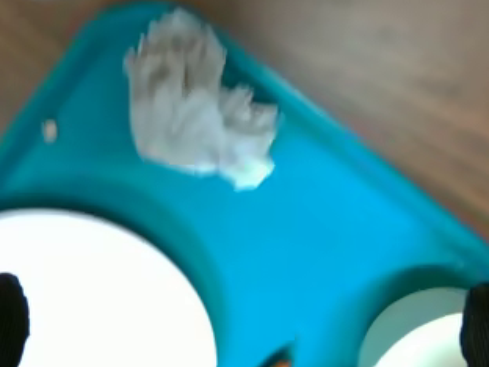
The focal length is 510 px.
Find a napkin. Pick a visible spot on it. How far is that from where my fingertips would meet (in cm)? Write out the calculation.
Where the fingertips would meet: at (241, 302), depth ≈ 9.5 cm
Napkin: at (198, 113), depth ≈ 24.9 cm
Forward = object depth − fingertip depth = 24.9 − 9.5 = 15.4 cm
Right of the fingertips ≈ -2.3 cm
Down from the fingertips ≈ -3.8 cm
Total distance = √(forward² + right² + down²) = √(15.4² + (-2.3)² + (-3.8)²) = 16.0 cm
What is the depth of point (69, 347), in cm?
30.9
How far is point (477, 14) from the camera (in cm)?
28.0
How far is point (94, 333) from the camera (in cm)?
30.6
